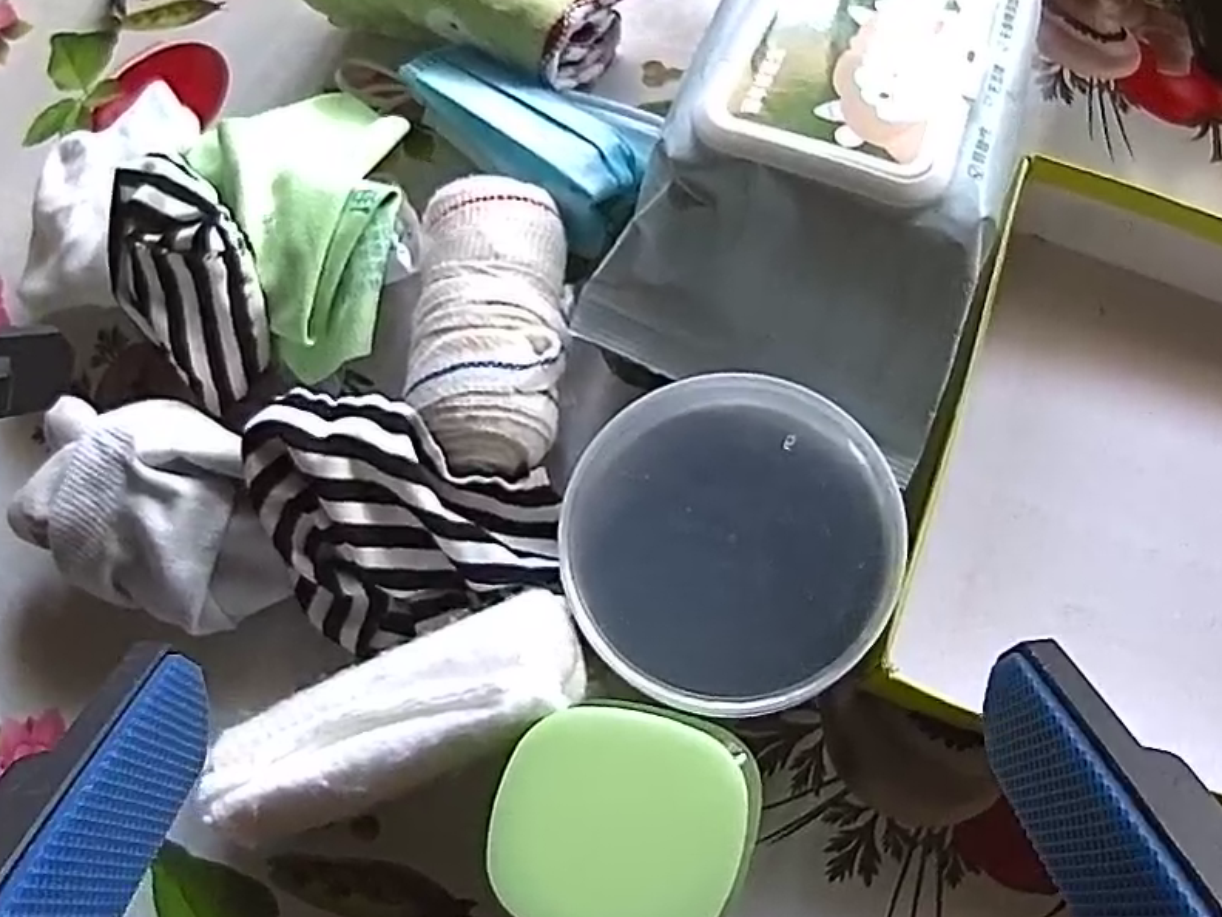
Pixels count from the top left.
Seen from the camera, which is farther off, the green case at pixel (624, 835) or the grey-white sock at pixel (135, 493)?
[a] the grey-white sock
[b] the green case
[a] the grey-white sock

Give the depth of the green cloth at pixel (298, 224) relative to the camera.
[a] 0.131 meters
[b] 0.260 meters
[b] 0.260 meters

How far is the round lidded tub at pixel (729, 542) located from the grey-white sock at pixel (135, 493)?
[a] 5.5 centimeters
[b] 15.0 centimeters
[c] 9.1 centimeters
[b] 15.0 centimeters

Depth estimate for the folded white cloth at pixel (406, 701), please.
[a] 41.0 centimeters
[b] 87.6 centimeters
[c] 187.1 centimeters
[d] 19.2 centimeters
[d] 19.2 centimeters

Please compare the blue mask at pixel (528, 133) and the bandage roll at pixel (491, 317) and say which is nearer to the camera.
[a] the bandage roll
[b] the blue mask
[a] the bandage roll

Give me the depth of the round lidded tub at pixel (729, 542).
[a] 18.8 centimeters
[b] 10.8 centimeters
[a] 18.8 centimeters

